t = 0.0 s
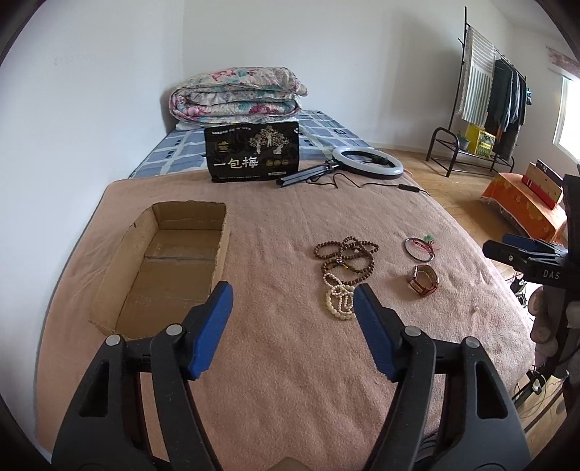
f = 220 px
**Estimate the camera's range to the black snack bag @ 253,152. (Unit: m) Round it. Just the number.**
0.53

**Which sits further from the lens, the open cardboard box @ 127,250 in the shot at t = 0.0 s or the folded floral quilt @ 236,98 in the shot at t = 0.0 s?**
folded floral quilt

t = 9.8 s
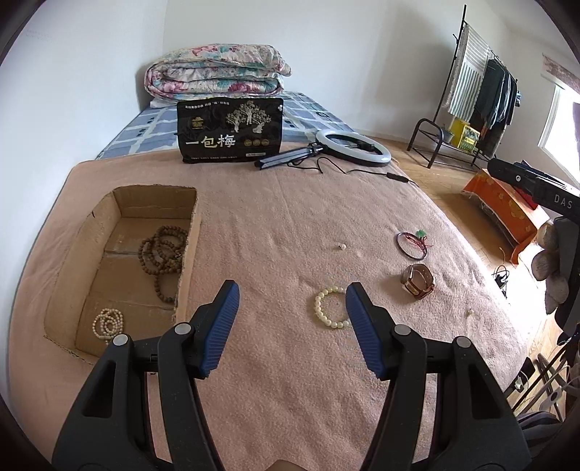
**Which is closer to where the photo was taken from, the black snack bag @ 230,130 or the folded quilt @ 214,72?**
black snack bag

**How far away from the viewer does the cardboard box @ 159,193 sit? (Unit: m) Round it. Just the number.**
0.30

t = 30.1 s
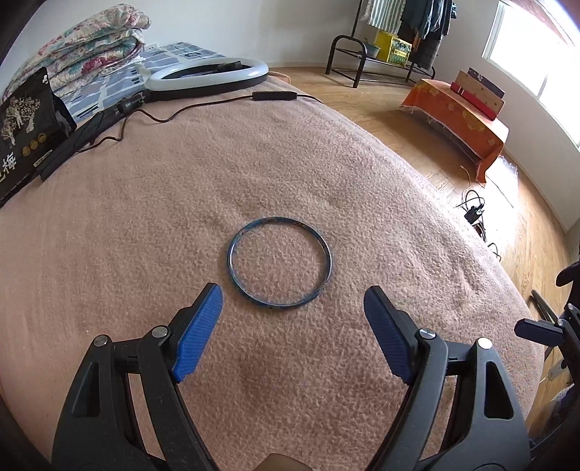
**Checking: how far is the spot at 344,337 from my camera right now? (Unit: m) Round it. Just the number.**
0.13

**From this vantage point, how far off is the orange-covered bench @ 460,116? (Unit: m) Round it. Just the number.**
0.91

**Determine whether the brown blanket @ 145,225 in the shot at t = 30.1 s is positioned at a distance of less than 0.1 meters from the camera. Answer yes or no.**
No

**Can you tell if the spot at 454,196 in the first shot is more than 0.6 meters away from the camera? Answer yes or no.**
Yes

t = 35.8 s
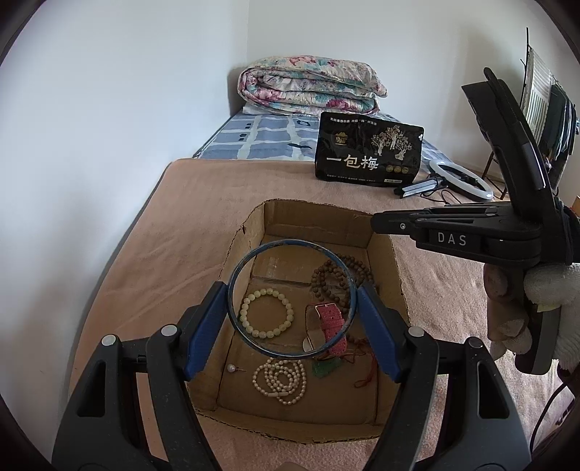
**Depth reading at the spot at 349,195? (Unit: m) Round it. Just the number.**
0.44

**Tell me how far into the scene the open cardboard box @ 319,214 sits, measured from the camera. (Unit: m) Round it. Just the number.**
0.30

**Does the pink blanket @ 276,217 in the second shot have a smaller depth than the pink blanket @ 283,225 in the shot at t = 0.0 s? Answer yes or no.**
Yes

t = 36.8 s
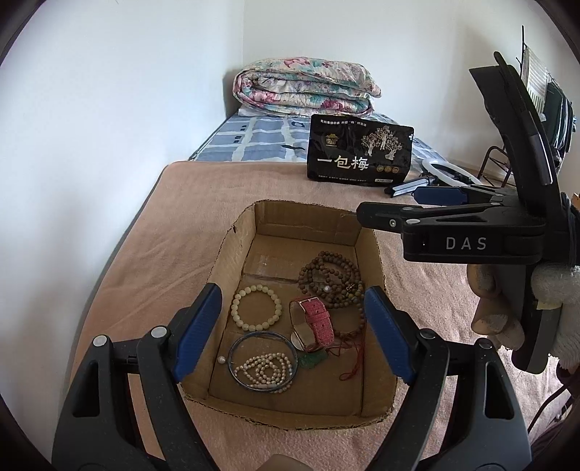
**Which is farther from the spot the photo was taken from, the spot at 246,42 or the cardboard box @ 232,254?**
spot at 246,42

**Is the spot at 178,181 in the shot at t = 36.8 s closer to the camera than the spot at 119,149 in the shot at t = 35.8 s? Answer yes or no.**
No

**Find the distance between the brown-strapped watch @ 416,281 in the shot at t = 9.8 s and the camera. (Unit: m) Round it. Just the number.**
0.31

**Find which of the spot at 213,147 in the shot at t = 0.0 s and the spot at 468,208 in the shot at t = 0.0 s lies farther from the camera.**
spot at 468,208 in the shot at t = 0.0 s

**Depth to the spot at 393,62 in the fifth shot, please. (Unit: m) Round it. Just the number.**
1.16

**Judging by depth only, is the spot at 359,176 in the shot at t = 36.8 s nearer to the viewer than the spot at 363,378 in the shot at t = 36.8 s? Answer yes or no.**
No

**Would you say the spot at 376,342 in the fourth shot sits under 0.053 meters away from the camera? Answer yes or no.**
No

